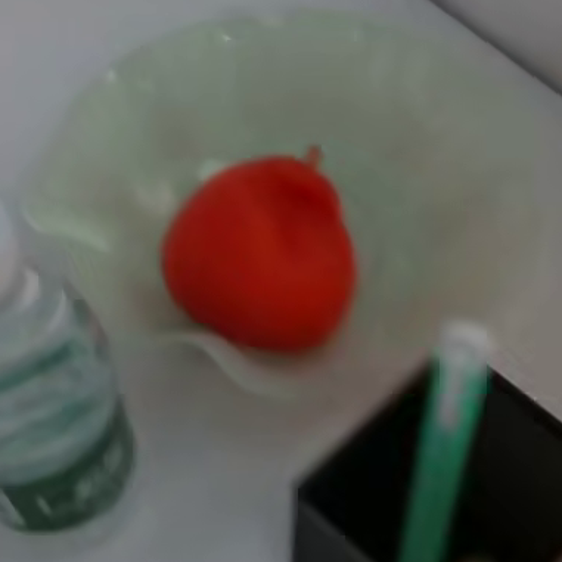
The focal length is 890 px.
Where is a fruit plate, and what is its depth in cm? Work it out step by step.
Location: (431, 173)
Opposite edges: (231, 19), (337, 376)
Size in the image = √((337 - 231)² + (376 - 19)²) = 372 px
True size ≈ 18.5 cm
Distance = focal length · true size / size in the image = 890 · 18.5 / 372 = 44.3 cm
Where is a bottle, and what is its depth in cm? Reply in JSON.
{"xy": [8, 375], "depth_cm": 25.1}
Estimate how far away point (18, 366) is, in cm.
25.0
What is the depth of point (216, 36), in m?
0.441
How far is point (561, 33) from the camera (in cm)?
47.6
